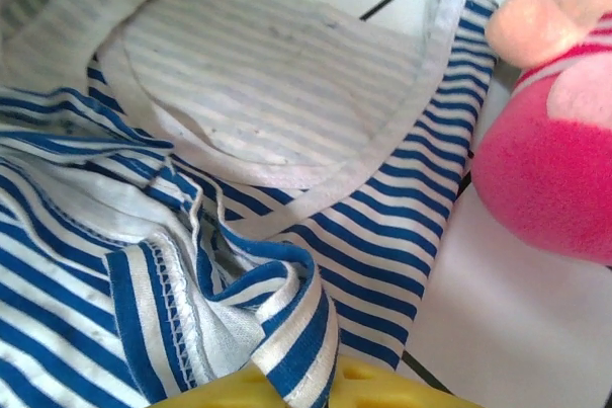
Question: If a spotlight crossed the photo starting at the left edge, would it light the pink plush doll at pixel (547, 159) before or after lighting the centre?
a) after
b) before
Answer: a)

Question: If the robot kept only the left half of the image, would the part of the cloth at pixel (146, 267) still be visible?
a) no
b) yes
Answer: b)

